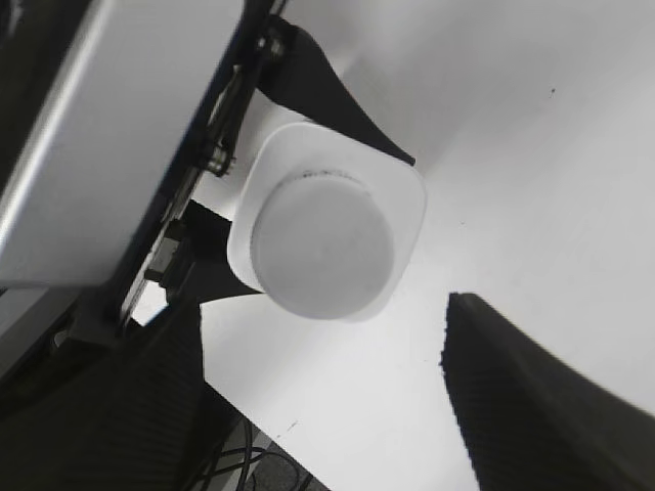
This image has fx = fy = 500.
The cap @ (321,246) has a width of 2.4 in.
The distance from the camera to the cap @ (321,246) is 5.6 in.
